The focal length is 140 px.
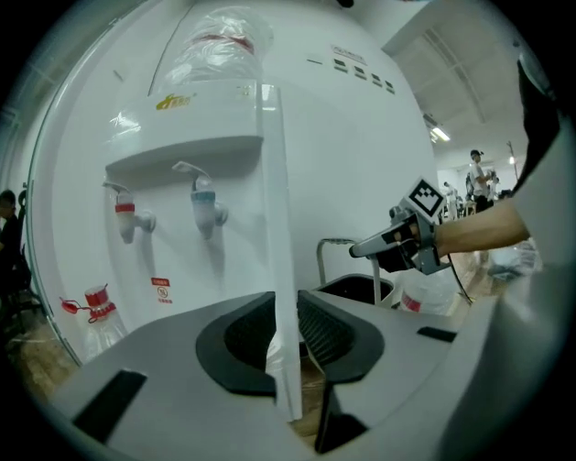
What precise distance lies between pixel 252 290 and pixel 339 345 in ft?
0.44

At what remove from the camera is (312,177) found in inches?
17.38

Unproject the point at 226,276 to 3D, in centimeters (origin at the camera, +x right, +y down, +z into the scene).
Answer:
(-8.0, 6.0, 16.6)

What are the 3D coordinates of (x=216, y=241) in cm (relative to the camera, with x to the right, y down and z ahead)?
(-8.9, 1.4, 16.1)

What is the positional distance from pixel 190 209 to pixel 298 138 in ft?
1.39

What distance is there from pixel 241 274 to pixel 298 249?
301 mm

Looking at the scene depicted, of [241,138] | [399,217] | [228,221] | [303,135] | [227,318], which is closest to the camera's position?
[227,318]

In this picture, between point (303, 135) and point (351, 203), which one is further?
point (351, 203)

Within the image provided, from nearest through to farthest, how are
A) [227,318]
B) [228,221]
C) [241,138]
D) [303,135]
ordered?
[227,318] < [241,138] < [228,221] < [303,135]

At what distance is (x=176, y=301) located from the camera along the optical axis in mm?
152

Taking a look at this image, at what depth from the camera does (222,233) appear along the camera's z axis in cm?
16.1

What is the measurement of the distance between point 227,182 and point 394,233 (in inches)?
10.18

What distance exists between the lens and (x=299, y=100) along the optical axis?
404 millimetres

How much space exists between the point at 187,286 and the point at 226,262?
6.9cm

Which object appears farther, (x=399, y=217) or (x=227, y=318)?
(x=399, y=217)

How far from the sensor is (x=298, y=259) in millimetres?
459

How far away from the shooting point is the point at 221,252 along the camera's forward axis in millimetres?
163

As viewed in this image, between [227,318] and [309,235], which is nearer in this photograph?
[227,318]

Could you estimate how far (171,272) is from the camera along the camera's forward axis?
0.491 ft

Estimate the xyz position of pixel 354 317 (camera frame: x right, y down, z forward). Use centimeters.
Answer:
(3.7, 4.9, 6.5)

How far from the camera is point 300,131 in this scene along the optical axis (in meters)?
0.42

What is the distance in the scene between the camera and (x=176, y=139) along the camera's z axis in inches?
4.44

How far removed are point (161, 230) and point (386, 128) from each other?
0.89m
